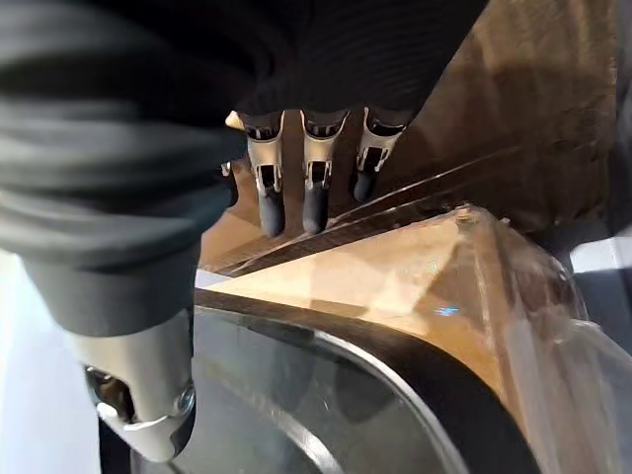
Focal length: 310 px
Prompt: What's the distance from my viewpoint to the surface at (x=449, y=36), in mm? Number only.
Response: 63

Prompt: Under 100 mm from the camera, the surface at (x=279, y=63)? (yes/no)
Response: Yes.

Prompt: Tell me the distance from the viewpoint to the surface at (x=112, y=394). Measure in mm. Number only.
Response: 71

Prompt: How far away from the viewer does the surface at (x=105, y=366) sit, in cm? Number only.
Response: 6.7

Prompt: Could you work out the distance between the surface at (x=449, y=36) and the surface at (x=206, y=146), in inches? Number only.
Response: 2.1

